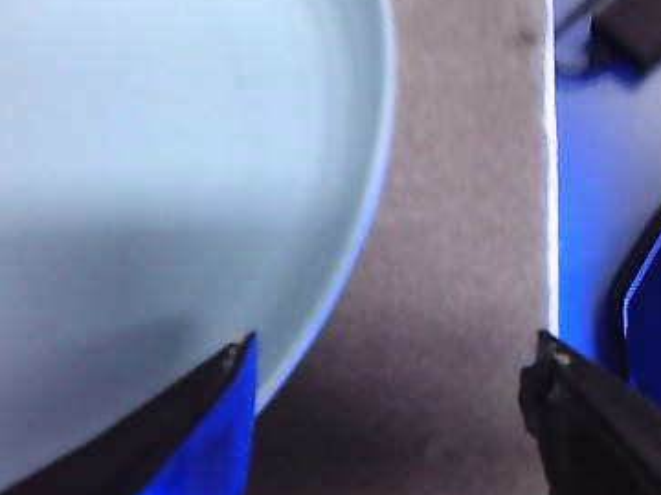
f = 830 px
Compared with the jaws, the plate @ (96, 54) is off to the left.
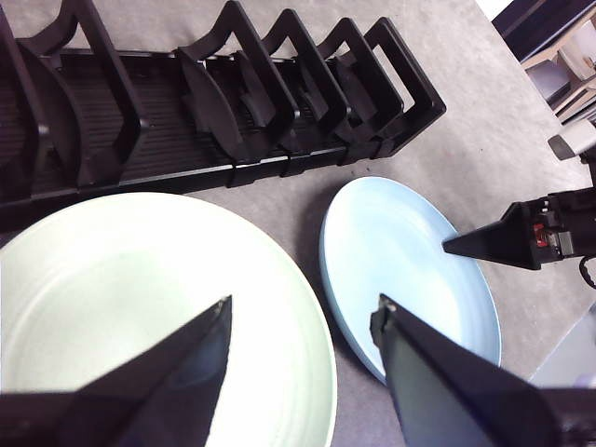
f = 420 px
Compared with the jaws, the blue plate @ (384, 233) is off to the right.
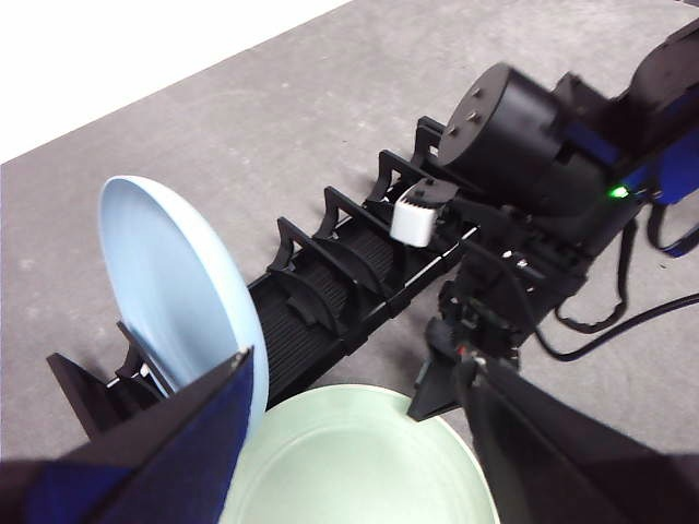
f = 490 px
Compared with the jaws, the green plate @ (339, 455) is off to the left.
